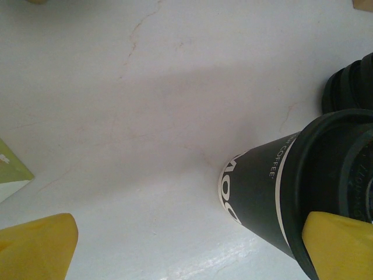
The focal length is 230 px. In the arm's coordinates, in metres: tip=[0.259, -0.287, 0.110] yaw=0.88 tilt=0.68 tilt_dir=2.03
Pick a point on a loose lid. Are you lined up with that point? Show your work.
Loose lid: pixel (350, 87)
Spot straight below the gripper: (153, 202)
Gap right in the picture ≈ 0.171 m
Gap up in the picture ≈ 0.098 m
Picture right, in the arm's axes = (cos(yaw), sin(yaw)) = (cos(0.88), sin(0.88)) = (0.637, 0.771)
Picture up, in the arm's axes = (-sin(yaw), cos(yaw)) = (-0.771, 0.637)
Move = gap right × picture right + gap up × picture up = 0.171 × (0.637, 0.771) + 0.098 × (-0.771, 0.637) = (0.033, 0.194) m
New position = tip + move = (0.259, -0.287) + (0.033, 0.194) = (0.292, -0.093) m
Distance to move = √(0.033² + 0.194²) = 0.197 m
Lined up (within 0.02 m)? 0.197 ≥ 0.02, so no
